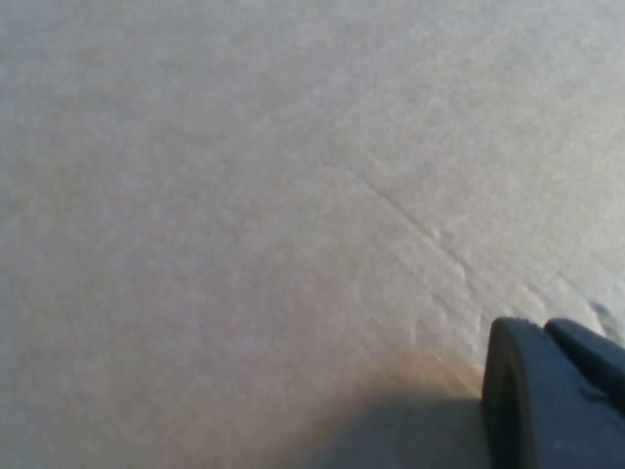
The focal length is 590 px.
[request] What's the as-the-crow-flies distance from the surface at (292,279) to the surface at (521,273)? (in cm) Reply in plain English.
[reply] A string stretched from the surface at (292,279) to the surface at (521,273) would measure 6.9 cm.
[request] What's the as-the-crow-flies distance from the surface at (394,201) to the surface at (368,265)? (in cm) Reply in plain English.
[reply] A string stretched from the surface at (394,201) to the surface at (368,265) would measure 2.5 cm.
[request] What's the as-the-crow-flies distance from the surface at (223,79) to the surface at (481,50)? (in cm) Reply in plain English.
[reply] A string stretched from the surface at (223,79) to the surface at (481,50) would measure 10.4 cm.
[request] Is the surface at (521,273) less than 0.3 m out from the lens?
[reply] yes
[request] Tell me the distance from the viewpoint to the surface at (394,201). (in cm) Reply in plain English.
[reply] From the lens, the surface at (394,201) is about 17.8 cm away.
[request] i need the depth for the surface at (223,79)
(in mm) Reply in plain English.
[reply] Measured from the camera, the surface at (223,79) is 196 mm away.
